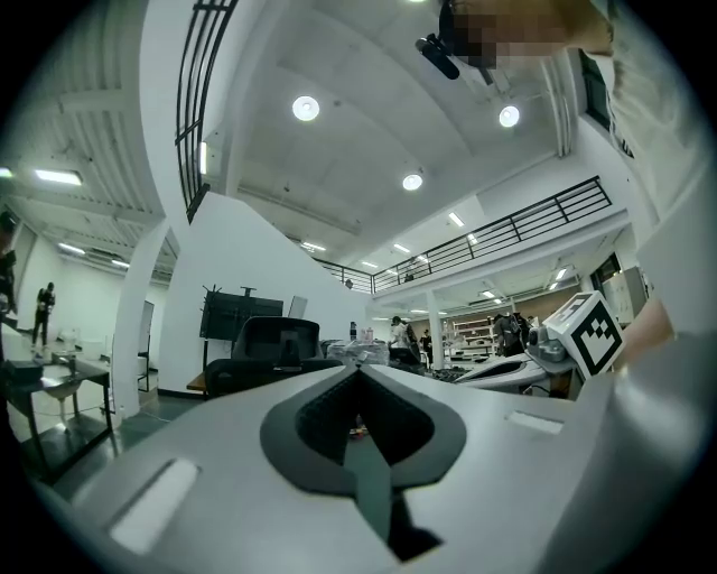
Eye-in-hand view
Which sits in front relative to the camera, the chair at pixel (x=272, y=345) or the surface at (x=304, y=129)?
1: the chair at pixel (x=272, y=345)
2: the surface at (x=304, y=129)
1

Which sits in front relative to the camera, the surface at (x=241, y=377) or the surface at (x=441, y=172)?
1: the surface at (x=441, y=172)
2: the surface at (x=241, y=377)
2

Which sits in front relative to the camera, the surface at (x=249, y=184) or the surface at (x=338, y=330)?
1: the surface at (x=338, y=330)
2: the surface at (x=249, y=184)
1

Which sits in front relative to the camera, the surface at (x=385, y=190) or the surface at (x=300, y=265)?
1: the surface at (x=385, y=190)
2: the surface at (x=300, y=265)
2

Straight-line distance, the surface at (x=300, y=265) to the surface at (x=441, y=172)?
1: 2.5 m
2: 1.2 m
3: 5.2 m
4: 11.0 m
3

